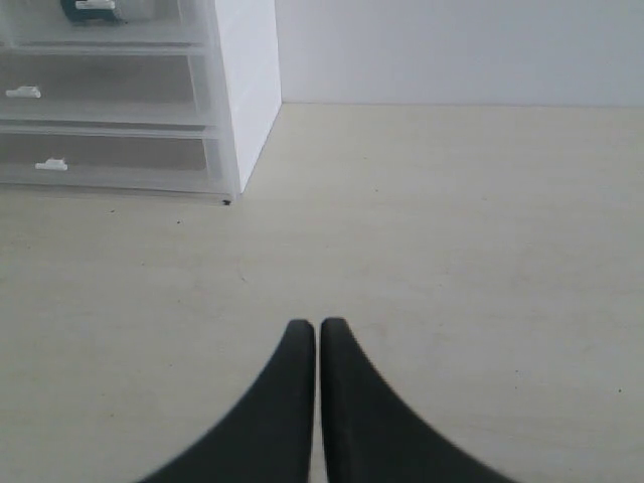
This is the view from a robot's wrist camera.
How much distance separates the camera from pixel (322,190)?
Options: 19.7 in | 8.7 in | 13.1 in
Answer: 19.7 in
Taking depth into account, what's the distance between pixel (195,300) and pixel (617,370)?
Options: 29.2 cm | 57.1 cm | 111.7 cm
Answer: 29.2 cm
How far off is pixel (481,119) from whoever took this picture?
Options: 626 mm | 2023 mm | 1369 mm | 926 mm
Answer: 626 mm
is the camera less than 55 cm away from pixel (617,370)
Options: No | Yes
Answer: Yes
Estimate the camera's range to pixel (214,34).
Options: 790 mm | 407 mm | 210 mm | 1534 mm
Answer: 407 mm
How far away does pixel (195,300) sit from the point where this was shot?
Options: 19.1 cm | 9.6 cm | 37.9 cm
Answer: 37.9 cm
